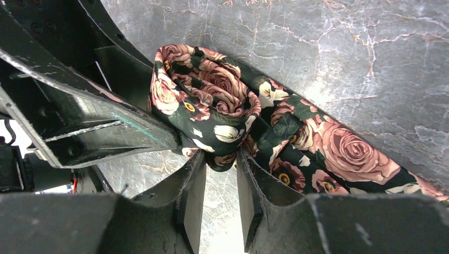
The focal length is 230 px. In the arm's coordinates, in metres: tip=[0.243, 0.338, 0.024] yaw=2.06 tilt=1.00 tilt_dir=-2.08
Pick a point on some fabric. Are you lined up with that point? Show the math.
Fabric: pixel (231, 109)
Spot straight below the gripper: (220, 153)
Offset right in the picture ≈ 0.012 m
Offset up in the picture ≈ 0.029 m
Picture right, in the arm's axes = (cos(yaw), sin(yaw)) = (cos(2.06), sin(2.06)) = (-0.470, 0.883)
Picture up, in the arm's axes = (-sin(yaw), cos(yaw)) = (-0.883, -0.470)
Move = offset right × picture right + offset up × picture up = 0.012 × (-0.470, 0.883) + 0.029 × (-0.883, -0.470) = (-0.031, -0.003) m
New position = tip + move = (0.243, 0.338) + (-0.031, -0.003) = (0.212, 0.335) m
Length of the move = √((-0.031)² + (-0.003)²) = 0.031 m
Lined up (within 0.02 m)? 0.031 ≥ 0.02, so no
